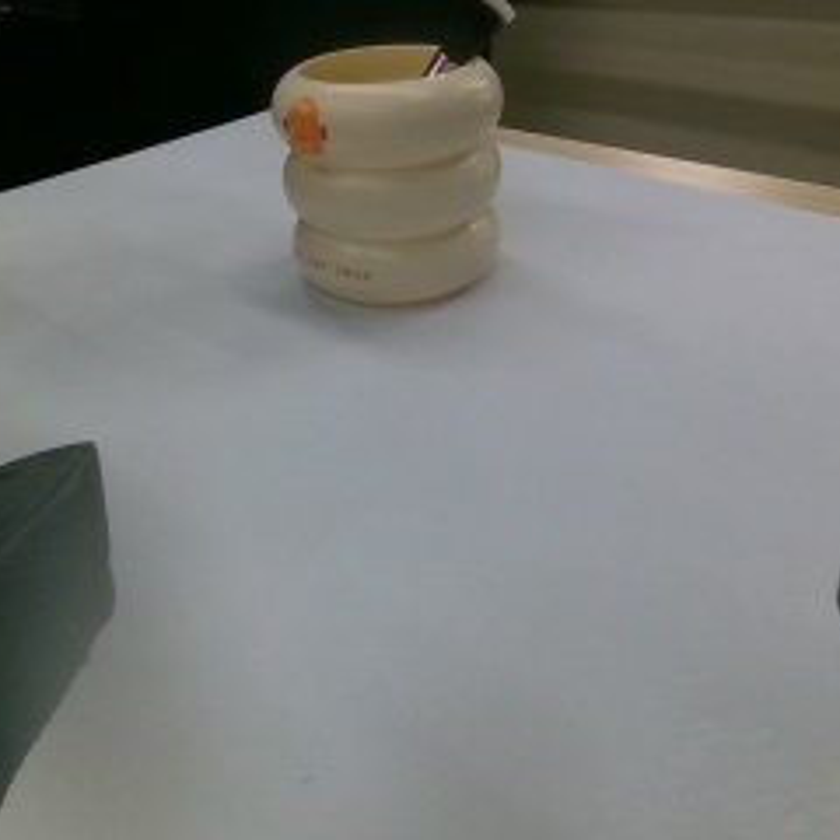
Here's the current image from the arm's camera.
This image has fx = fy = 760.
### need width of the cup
The real width of the cup is roughly 3.8 in.

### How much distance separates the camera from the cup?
In camera coordinates, the cup has a depth of 12.0 in.

